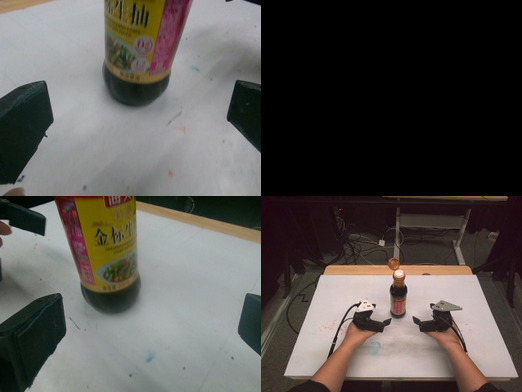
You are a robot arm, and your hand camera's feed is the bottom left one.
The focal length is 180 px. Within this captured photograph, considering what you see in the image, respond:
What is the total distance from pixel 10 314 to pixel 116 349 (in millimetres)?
129

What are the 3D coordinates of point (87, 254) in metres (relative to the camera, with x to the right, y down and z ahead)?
(-0.035, -0.032, 0.145)

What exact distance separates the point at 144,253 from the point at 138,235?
0.06 metres

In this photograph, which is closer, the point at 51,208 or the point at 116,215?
the point at 116,215

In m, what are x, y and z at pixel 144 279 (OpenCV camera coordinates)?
(0.018, -0.019, 0.233)

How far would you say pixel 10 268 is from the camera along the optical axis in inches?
10.54

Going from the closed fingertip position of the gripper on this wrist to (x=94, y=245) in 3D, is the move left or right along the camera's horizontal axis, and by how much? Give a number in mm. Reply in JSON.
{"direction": "left", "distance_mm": 40}

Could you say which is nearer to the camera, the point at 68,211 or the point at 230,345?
the point at 68,211

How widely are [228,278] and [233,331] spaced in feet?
0.28

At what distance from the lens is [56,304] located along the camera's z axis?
0.08 m

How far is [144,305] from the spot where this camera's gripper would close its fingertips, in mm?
89

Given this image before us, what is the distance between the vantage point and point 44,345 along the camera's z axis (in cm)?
6.9

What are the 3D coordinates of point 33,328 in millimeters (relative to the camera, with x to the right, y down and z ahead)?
(-34, 12, 63)

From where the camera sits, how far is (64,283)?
0.24m

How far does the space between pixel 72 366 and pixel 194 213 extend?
200.5 cm

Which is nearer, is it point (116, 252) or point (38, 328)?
point (38, 328)

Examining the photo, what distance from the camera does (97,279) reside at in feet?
0.53

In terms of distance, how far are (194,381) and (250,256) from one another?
21.6 cm

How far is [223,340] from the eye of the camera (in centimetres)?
16.4

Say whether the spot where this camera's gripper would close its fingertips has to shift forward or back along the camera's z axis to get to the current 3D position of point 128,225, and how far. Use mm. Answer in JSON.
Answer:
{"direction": "forward", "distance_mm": 27}

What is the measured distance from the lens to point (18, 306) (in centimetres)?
21.1

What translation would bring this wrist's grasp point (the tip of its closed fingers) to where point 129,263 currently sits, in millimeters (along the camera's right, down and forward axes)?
(-14, -34, 48)

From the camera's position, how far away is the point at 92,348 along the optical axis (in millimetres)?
167

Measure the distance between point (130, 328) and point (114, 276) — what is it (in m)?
0.06

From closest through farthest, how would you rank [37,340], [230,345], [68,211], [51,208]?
[37,340]
[68,211]
[230,345]
[51,208]

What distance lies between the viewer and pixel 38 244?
315mm

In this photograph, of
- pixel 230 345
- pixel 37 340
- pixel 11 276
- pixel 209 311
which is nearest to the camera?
pixel 37 340
